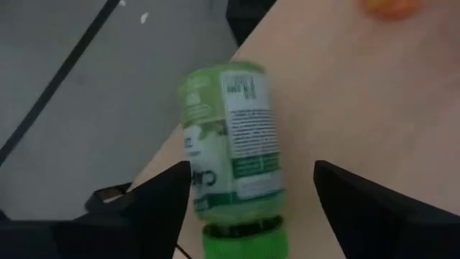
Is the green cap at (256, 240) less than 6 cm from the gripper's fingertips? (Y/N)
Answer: Y
